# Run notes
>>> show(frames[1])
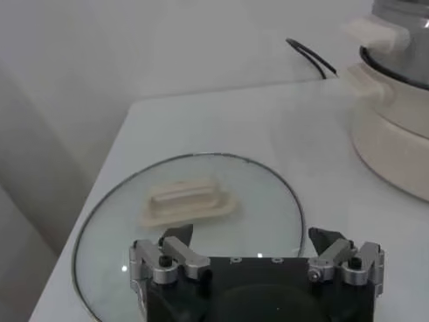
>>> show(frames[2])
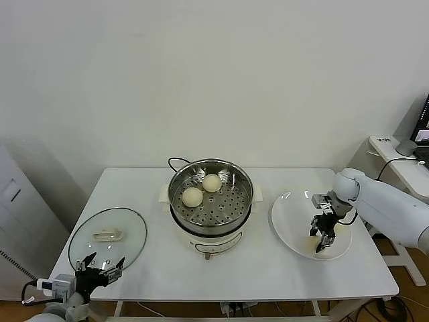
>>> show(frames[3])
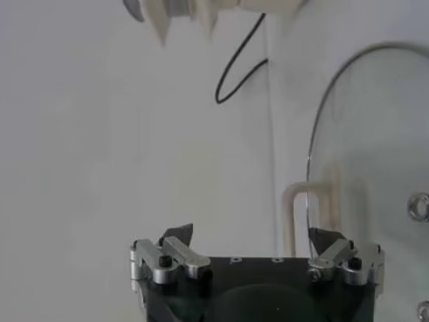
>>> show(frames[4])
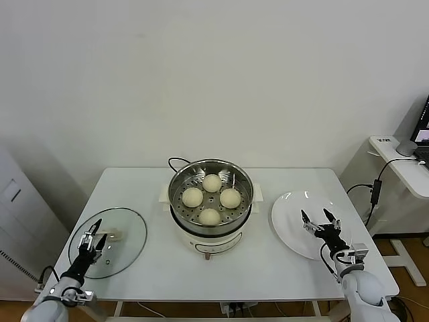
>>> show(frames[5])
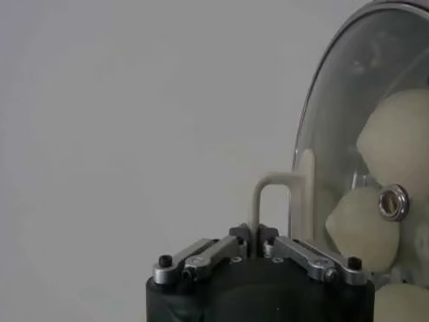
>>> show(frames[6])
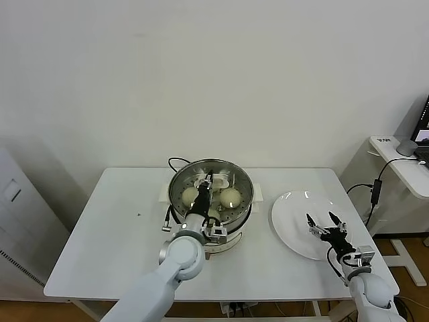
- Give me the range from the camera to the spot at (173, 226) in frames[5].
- 48.9 cm.
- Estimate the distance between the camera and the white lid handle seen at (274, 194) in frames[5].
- 48.7 cm.
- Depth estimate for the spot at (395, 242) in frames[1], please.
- 30.9 cm.
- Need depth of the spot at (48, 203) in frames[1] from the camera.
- 82.9 cm.
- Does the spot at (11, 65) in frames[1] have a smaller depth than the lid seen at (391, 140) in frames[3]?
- No.
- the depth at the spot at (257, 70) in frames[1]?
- 64.6 cm.
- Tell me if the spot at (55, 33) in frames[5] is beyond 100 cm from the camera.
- No.
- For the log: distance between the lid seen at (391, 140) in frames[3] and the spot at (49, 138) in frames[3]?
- 65.0 cm.
